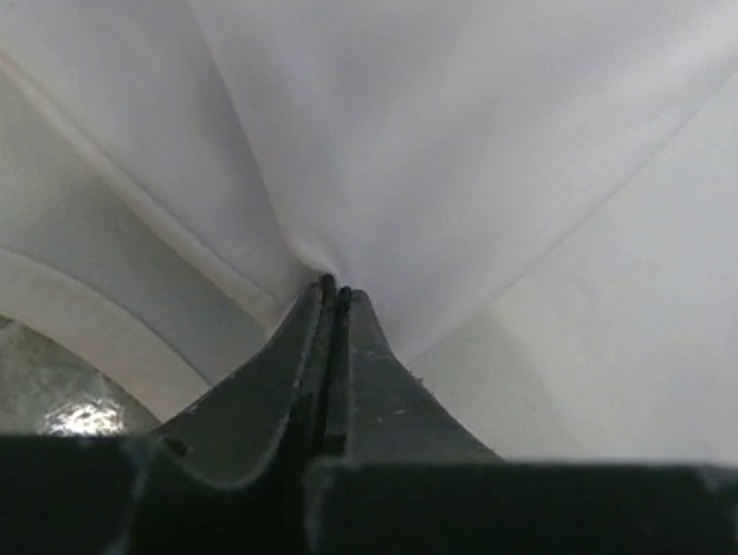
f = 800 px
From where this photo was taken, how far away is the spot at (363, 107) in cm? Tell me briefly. Roughly 15.7 cm.
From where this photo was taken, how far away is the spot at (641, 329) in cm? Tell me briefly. Roughly 19.8 cm.
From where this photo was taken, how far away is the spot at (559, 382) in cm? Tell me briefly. Roughly 19.6 cm.
